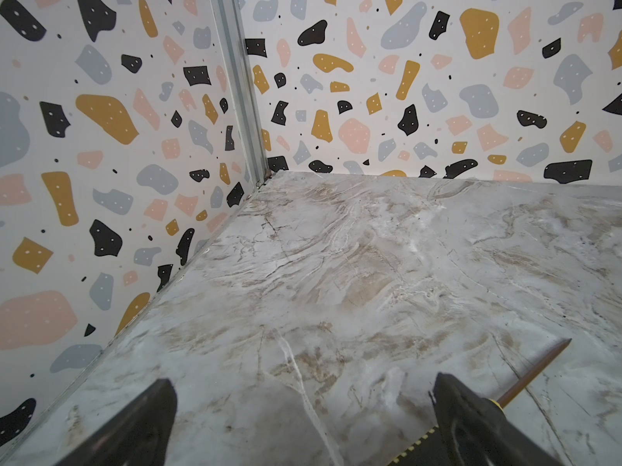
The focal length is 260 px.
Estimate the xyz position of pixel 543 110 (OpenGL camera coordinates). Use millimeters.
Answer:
(326, 161, -379)

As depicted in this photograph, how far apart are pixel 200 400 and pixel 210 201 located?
322 millimetres

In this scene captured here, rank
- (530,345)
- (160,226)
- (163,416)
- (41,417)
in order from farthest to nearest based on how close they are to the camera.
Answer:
(160,226) → (41,417) → (530,345) → (163,416)

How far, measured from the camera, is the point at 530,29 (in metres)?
0.340

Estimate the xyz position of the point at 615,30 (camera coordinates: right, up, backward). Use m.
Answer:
(0.358, 0.223, -0.323)

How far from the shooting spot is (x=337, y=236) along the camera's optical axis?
0.345 m

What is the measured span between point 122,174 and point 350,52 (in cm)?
35.8

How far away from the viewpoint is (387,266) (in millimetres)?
294

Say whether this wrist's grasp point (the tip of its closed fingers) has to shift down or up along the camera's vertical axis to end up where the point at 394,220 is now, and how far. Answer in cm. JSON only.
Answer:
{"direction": "up", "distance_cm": 6.9}

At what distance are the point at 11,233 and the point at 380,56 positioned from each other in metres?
0.472

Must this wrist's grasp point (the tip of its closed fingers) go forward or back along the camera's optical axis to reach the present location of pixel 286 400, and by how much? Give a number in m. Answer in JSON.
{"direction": "forward", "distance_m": 0.100}

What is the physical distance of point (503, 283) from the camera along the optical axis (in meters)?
0.261

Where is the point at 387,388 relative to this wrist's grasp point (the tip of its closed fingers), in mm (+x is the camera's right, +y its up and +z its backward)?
(59, -56, -101)

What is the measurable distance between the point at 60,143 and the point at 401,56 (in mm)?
430

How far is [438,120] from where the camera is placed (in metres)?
0.419

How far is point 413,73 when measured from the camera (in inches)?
15.61

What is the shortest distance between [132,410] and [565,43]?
52.7 centimetres

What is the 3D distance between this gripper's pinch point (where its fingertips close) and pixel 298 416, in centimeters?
11.6

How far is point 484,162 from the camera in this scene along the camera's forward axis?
1.424ft

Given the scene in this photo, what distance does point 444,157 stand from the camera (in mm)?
445

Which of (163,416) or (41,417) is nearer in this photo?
(163,416)

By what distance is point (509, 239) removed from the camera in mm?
310

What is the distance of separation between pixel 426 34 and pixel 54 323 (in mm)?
548

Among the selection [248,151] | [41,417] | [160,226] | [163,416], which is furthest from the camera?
[248,151]

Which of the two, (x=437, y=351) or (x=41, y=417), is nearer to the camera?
(x=437, y=351)

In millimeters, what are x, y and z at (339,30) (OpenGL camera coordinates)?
(43, 281, -398)

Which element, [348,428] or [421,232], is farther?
[421,232]
